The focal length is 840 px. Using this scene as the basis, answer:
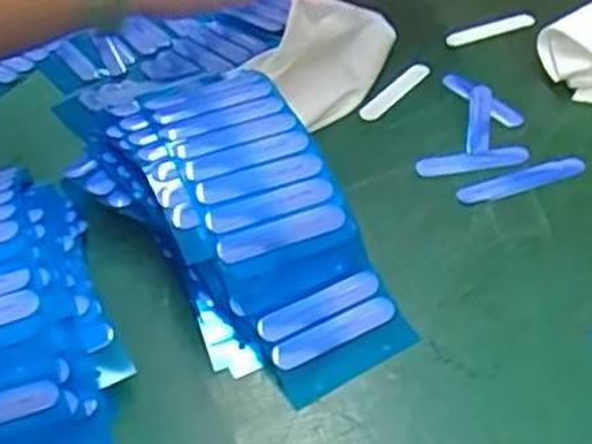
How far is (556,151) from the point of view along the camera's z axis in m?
0.382

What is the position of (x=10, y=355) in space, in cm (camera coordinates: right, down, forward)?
(-9.8, 4.6, 29.4)

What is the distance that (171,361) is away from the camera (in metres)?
0.324

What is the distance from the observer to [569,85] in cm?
40.8

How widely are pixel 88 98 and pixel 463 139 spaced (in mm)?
200

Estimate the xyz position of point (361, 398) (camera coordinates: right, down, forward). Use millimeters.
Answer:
(24, 64, 306)

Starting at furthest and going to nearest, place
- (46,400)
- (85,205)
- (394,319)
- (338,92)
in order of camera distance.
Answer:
(338,92) → (85,205) → (394,319) → (46,400)

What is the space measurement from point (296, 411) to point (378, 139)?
0.153 metres

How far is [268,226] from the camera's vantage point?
322mm

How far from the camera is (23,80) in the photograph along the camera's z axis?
460 millimetres

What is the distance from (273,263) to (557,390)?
11.4 centimetres

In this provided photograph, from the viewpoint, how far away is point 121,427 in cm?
30.5

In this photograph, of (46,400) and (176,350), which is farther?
(176,350)

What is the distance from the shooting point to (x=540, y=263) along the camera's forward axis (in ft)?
1.119

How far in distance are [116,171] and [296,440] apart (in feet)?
0.448

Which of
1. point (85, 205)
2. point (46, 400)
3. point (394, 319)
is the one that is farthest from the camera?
point (85, 205)

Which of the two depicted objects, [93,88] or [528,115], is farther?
[93,88]

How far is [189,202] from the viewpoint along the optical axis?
0.322 metres

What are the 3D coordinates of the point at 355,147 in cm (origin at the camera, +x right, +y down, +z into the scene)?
(2.9, -3.6, 40.4)

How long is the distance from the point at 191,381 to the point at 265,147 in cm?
9.6

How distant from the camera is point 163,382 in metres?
0.318

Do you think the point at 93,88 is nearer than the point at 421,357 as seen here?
No

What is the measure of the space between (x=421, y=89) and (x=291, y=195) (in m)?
0.134
